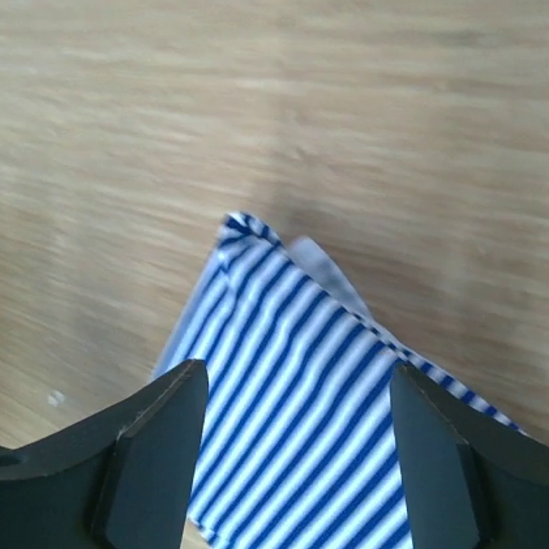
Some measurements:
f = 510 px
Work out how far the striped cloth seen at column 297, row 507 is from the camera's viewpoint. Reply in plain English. Approximately 8.5 inches.
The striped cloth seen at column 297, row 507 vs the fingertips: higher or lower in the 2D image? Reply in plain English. In the 2D image, the striped cloth seen at column 297, row 507 appears lower than the fingertips.
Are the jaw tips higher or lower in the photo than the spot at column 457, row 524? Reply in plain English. The jaw tips are higher in the photo.
